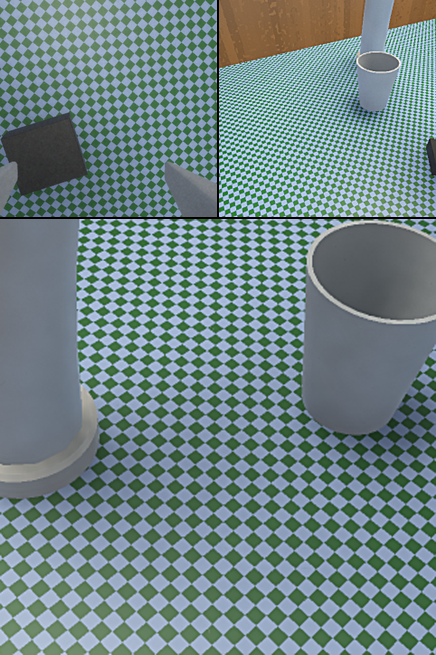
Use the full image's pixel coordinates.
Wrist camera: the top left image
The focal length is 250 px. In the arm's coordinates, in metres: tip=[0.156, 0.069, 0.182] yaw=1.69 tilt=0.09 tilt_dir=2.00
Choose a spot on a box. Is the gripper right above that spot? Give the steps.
Box: pixel (45, 153)
Spot straight below the gripper: (79, 115)
Error right in the image ≈ -0.036 m
Error up in the image ≈ -0.031 m
Image right, in the arm's axes = (cos(yaw), sin(yaw)) = (cos(1.69), sin(1.69)) = (-0.119, 0.993)
Image up, in the arm's axes = (-sin(yaw), cos(yaw)) = (-0.993, -0.119)
Move = error right * image right + error up * image up = -0.036 * (-0.119, 0.993) + (-0.031) * (-0.993, -0.119) = (0.035, -0.032) m
Target = tip + move = (0.156, 0.069) + (0.035, -0.032) = (0.191, 0.037) m
Length of the move = sqrt(0.035^2 + (-0.032)^2) = 0.047 m
Lined up (within 0.02 m)? 0.047 >= 0.02, so no
